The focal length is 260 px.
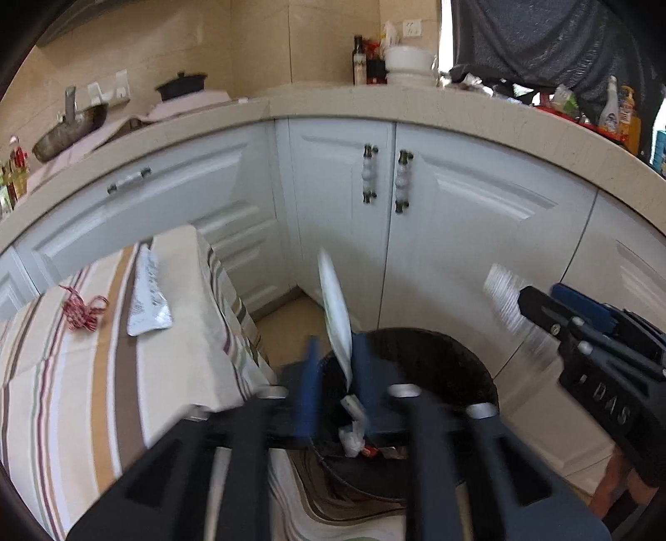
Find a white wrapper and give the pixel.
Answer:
(334, 308)

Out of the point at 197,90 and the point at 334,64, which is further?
the point at 334,64

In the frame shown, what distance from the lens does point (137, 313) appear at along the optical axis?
174 millimetres

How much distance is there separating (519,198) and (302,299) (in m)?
0.897

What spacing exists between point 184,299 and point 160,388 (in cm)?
9.8

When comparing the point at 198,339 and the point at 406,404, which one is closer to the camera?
the point at 406,404

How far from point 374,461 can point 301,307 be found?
746 mm

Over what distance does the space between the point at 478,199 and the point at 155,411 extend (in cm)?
45.4

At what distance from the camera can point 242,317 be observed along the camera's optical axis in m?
0.509

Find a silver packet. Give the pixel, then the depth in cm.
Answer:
[147, 295], 18.7 cm

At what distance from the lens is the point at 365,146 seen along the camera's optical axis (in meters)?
0.408

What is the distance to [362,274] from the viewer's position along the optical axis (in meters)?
0.649

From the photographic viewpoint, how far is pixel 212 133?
50.4cm

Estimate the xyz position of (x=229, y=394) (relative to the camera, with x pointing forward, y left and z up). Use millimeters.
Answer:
(165, 80, -86)

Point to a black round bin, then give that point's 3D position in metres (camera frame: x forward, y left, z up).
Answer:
[465,365], at (0.344, -0.201, -0.134)

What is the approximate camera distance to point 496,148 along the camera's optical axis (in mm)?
267

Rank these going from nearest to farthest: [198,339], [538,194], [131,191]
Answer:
1. [198,339]
2. [538,194]
3. [131,191]

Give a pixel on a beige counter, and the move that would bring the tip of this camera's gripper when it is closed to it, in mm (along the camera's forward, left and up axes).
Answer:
(374, 103), offset (221, -63, 330)

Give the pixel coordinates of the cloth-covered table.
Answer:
[84, 375]

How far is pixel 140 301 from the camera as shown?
18.0 cm

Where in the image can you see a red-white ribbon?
(80, 311)

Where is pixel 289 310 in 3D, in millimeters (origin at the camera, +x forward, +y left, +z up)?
(1019, 189, -124)

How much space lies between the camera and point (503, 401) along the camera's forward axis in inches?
17.44
